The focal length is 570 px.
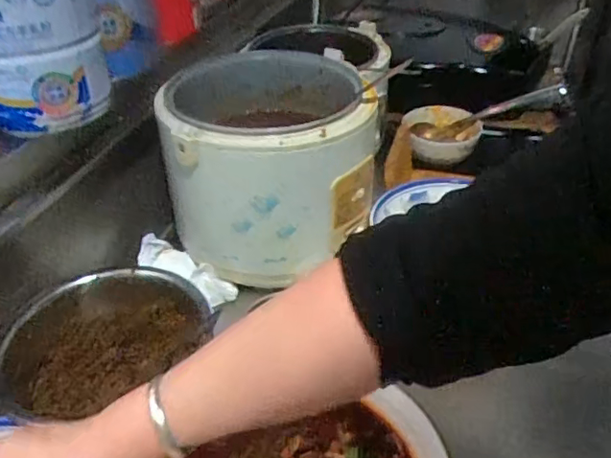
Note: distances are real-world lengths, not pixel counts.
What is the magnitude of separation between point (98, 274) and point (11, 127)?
0.174 metres

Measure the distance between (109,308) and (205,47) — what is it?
1.430 ft

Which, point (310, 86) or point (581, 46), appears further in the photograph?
point (581, 46)

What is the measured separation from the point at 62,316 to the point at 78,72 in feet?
0.829

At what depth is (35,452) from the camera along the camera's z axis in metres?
0.367

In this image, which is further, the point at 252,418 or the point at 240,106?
the point at 240,106

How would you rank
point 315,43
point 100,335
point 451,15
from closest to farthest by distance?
point 100,335 < point 315,43 < point 451,15

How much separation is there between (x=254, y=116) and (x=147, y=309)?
33.8 centimetres

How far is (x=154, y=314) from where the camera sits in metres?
0.635

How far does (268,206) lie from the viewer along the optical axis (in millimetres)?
629

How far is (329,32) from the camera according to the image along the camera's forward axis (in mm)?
1003

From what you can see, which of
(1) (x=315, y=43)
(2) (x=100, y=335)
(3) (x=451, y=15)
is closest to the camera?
(2) (x=100, y=335)

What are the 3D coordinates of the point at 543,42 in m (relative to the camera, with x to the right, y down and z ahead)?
(0.465, -0.365, 1.116)

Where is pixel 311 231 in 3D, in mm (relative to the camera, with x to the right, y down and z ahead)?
(7, 3, 669)

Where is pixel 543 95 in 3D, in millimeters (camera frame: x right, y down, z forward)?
(388, -218, 931)

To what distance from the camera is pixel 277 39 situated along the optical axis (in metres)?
1.011

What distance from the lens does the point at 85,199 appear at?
0.678 metres

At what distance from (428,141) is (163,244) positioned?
44.2 centimetres

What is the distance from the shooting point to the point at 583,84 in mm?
1103

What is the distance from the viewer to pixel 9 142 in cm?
58.9

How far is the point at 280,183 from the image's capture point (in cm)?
61.9

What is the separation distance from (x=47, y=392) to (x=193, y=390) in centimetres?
29.9

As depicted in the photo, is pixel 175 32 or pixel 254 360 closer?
pixel 254 360
